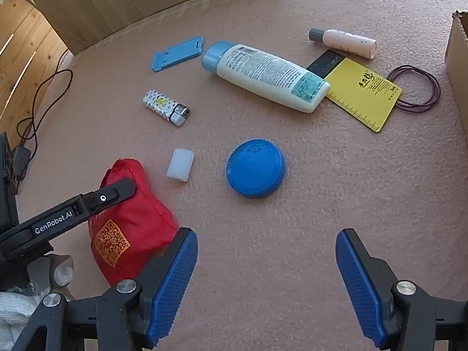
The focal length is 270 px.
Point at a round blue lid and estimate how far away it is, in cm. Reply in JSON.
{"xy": [255, 171], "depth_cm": 22.1}
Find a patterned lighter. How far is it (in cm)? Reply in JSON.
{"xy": [157, 102], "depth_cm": 30.4}
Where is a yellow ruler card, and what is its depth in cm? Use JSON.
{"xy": [368, 96], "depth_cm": 22.5}
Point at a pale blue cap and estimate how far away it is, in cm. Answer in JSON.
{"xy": [211, 58], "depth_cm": 27.5}
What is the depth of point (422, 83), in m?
0.215
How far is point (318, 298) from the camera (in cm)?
18.0
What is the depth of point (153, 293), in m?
0.070
